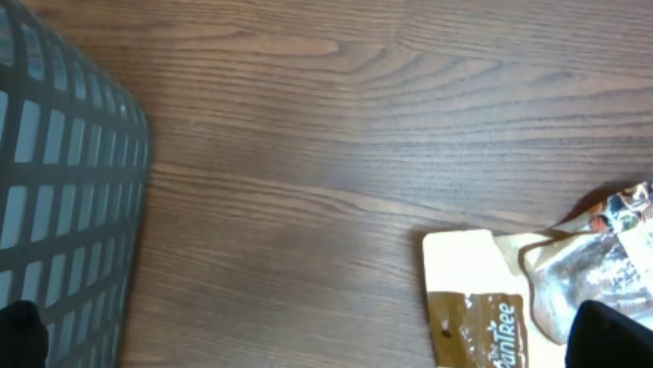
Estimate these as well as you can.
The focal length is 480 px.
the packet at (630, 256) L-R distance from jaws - right 24.4 cm
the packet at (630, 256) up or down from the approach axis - down
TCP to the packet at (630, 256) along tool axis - 20.0 cm
